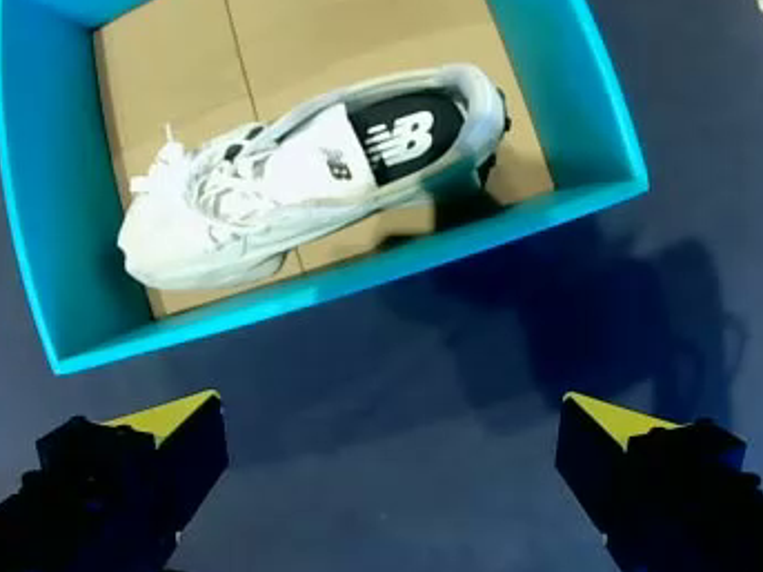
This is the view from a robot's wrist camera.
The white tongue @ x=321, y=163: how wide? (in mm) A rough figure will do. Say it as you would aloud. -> Forty-five millimetres
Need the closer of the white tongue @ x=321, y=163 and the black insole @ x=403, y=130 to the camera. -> The white tongue
